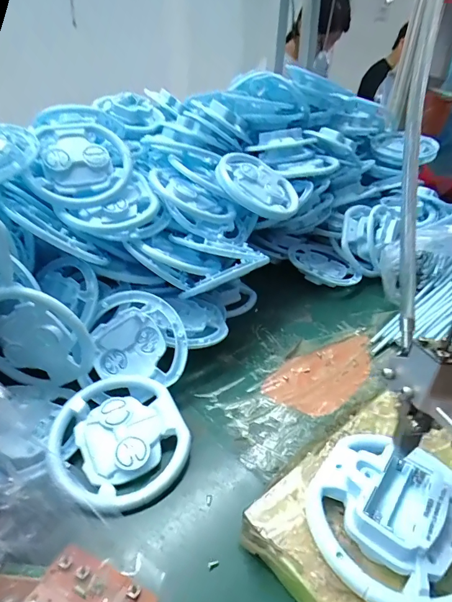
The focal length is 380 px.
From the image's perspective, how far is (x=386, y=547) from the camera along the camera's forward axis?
0.674 feet

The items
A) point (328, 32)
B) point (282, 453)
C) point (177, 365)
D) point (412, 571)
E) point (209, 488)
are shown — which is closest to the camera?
point (412, 571)

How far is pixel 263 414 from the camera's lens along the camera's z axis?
0.336 m

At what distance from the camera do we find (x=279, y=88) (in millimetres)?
544

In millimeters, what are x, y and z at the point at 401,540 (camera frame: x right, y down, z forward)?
(93, 127, 200)

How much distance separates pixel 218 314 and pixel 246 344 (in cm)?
4.5

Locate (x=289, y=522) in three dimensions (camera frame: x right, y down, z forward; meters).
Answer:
(0.039, 0.137, 0.232)

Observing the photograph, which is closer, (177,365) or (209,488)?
(209,488)

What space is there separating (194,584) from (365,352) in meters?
0.281

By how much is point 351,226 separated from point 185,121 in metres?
0.271

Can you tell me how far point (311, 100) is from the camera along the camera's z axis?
1.898ft

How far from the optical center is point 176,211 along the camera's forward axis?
0.400 metres

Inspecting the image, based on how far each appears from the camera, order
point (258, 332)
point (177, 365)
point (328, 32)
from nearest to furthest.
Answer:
point (177, 365) → point (258, 332) → point (328, 32)

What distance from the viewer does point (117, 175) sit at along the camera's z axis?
1.250 ft

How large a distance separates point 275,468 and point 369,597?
106 mm

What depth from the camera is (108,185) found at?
1.255ft

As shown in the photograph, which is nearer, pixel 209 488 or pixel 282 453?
pixel 209 488

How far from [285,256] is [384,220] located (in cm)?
14.7

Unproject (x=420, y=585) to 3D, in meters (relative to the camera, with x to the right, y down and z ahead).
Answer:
(0.099, 0.146, 0.193)

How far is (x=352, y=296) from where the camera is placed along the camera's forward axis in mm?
520

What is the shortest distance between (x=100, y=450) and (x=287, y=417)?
6.17 inches

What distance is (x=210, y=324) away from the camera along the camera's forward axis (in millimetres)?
398
